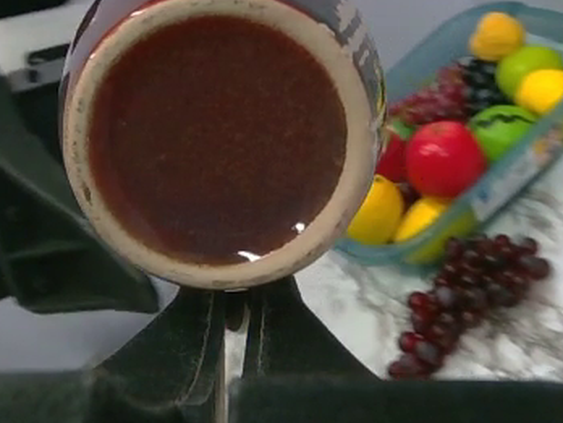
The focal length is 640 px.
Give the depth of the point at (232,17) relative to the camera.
approximately 83 mm
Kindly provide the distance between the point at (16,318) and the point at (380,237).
approximately 503 mm
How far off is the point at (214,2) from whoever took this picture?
approximately 81 mm
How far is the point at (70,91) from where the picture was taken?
approximately 89 mm
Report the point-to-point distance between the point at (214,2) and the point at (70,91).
approximately 25 mm
